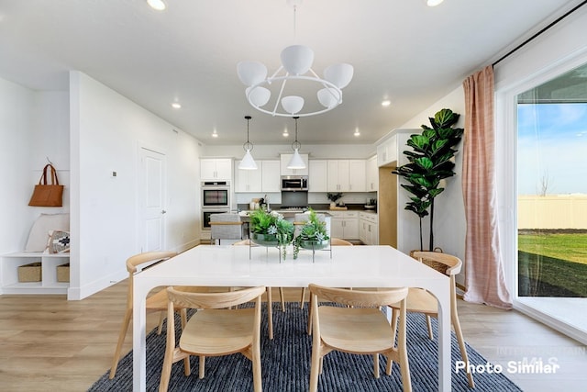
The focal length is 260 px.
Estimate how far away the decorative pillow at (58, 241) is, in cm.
330.3
